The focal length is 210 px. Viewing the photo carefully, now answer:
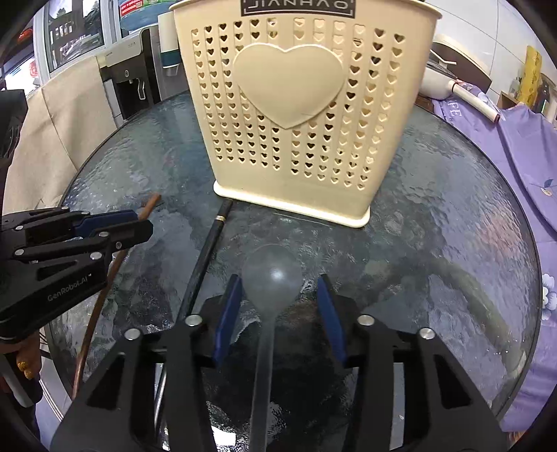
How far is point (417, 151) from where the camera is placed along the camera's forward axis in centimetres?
24.5

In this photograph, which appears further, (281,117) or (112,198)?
(112,198)

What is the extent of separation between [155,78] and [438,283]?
3.120ft

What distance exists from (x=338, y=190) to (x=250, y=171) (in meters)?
0.06

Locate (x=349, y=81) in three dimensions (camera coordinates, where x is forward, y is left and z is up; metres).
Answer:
(0.083, -0.034, 0.069)

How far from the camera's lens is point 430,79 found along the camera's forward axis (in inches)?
16.07

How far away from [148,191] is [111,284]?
10.4 cm

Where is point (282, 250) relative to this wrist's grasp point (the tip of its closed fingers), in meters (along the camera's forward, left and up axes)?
(0.017, -0.002, 0.018)

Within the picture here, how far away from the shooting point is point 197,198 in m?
0.18

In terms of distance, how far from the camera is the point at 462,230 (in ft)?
0.52

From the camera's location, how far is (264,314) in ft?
0.39

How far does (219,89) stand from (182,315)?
136mm

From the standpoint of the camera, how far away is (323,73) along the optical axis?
0.08 metres

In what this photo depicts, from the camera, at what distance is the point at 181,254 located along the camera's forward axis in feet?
0.47

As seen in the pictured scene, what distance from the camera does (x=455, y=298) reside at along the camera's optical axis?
11.7 cm

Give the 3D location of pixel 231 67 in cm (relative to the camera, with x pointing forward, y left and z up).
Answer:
(9.0, 2.5, 8.4)

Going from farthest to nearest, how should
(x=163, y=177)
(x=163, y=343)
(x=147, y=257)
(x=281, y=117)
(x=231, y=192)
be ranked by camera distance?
1. (x=163, y=177)
2. (x=231, y=192)
3. (x=147, y=257)
4. (x=281, y=117)
5. (x=163, y=343)

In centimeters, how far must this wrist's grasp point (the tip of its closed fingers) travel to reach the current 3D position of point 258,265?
1.9

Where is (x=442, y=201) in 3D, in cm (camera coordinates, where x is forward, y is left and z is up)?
(18.2, -17.8, 2.5)

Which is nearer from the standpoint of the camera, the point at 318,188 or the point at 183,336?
the point at 183,336

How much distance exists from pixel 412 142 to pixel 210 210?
29.7cm

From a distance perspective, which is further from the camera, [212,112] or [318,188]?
[318,188]

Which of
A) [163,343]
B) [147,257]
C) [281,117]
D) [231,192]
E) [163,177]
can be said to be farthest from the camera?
[163,177]

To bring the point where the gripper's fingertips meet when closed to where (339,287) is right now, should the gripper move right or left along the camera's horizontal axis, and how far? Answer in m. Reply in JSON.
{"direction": "right", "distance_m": 0.038}

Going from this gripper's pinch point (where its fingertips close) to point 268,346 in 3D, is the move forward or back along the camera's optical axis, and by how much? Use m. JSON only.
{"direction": "back", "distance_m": 0.024}

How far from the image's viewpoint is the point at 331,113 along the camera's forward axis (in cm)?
10.0

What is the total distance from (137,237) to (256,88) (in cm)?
12.4
